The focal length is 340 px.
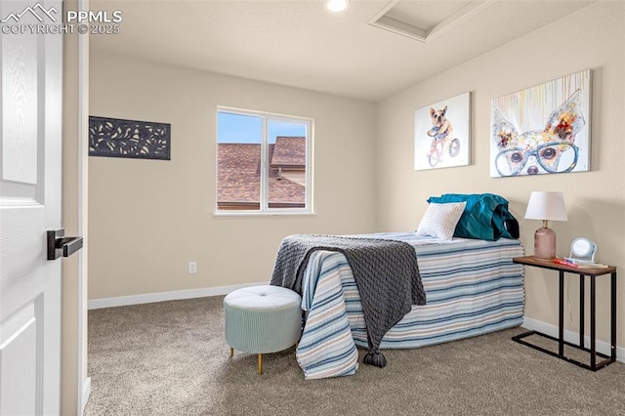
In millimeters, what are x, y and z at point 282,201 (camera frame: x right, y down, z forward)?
(-369, -79, 4219)

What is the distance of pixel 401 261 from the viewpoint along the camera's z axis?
2275mm

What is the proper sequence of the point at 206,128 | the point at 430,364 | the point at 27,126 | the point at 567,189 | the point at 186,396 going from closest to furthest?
the point at 27,126
the point at 186,396
the point at 430,364
the point at 567,189
the point at 206,128

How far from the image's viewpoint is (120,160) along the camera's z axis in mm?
3309

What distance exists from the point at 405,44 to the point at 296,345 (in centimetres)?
265

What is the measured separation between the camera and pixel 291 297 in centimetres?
218

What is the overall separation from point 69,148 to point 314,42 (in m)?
2.26

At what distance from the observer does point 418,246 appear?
8.04 ft

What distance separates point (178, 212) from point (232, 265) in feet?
2.73

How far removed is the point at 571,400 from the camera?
5.80ft

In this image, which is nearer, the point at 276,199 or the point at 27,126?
the point at 27,126

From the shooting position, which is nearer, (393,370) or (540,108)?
(393,370)

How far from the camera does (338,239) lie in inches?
104

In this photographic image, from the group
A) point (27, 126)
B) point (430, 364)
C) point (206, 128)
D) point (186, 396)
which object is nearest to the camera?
point (27, 126)

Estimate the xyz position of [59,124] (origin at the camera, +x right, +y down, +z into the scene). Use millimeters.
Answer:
(-623, -205, 838)

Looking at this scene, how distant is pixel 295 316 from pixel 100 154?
2.49 metres

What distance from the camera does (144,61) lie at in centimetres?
339

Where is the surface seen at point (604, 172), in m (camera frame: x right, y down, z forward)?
(2.00, -0.24, 2.33)

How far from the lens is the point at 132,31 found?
2.82 metres

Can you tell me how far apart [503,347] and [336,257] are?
1.41 m

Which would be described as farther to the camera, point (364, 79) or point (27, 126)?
point (364, 79)

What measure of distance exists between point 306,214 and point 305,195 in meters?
0.25

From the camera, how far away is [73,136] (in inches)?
51.8
